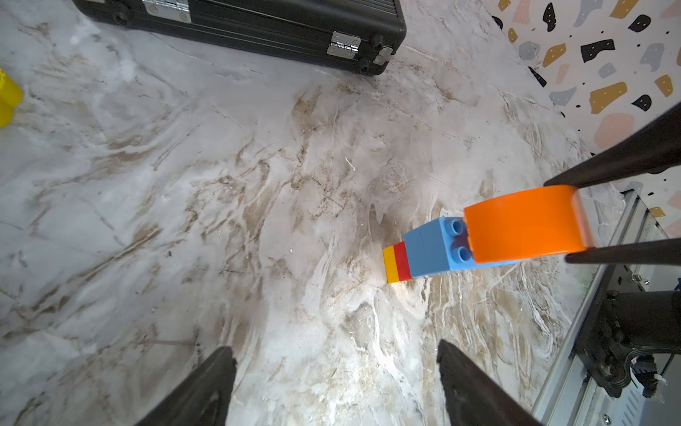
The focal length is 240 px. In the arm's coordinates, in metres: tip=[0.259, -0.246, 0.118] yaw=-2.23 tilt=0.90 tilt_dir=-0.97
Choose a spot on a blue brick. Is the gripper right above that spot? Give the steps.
Blue brick: at (438, 250)
Spot straight below the gripper: (288, 338)
Offset right in the image ≈ 0.075 m
Offset up in the image ≈ 0.050 m
Image right, in the arm's axes = (cos(yaw), sin(yaw)) = (cos(-2.23), sin(-2.23)) = (-0.612, -0.790)
Image up, in the arm's axes = (-sin(yaw), cos(yaw)) = (0.790, -0.612)
Move = offset right * image right + offset up * image up = 0.075 * (-0.612, -0.790) + 0.050 * (0.790, -0.612) = (-0.006, -0.090) m
New position = tip + move = (0.259, -0.246) + (-0.006, -0.090) = (0.253, -0.336) m
Length of the move = sqrt((-0.006)^2 + (-0.090)^2) = 0.090 m
Lined up (within 0.02 m)? 0.090 >= 0.02, so no
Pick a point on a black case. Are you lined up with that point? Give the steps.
Black case: at (315, 31)
Spot straight below the gripper: (288, 338)
Offset right in the image ≈ 0.000 m
Offset up in the image ≈ 0.263 m
Image right, in the arm's axes = (cos(yaw), sin(yaw)) = (cos(-2.23), sin(-2.23)) = (-0.612, -0.790)
Image up, in the arm's axes = (-sin(yaw), cos(yaw)) = (0.790, -0.612)
Move = offset right * image right + offset up * image up = 0.000 * (-0.612, -0.790) + 0.263 * (0.790, -0.612) = (0.208, -0.161) m
New position = tip + move = (0.259, -0.246) + (0.208, -0.161) = (0.467, -0.407) m
Length of the move = sqrt(0.208^2 + (-0.161)^2) = 0.263 m
Lined up (within 0.02 m)? 0.263 >= 0.02, so no
